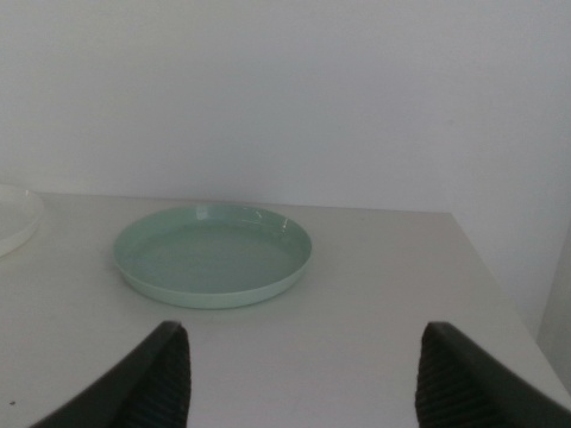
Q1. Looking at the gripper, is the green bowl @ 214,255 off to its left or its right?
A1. left

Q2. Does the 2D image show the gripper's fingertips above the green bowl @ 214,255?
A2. no

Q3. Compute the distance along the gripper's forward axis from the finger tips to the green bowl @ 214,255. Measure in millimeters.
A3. 385

